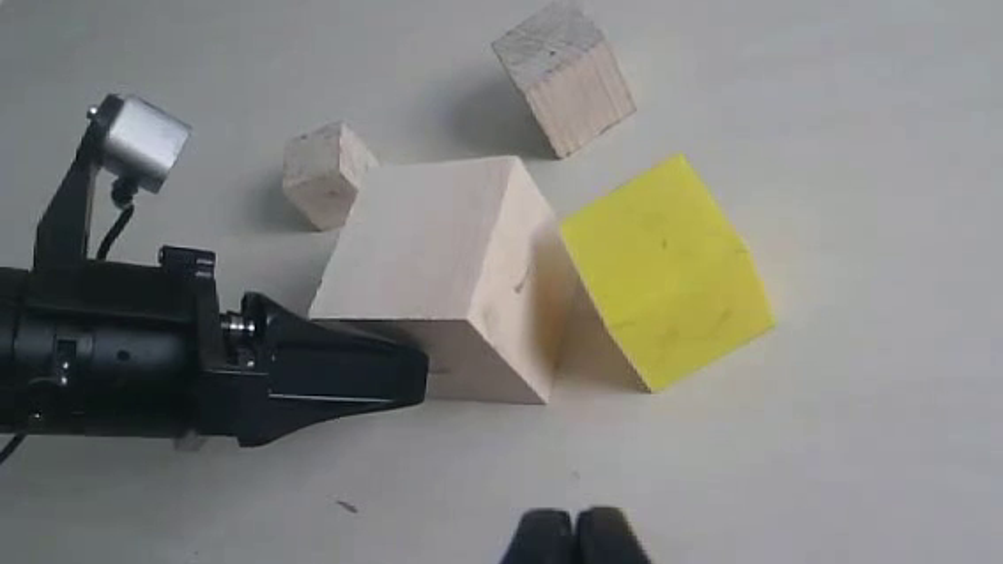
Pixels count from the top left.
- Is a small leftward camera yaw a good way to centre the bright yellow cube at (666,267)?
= no
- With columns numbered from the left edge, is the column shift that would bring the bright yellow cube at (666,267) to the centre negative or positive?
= negative
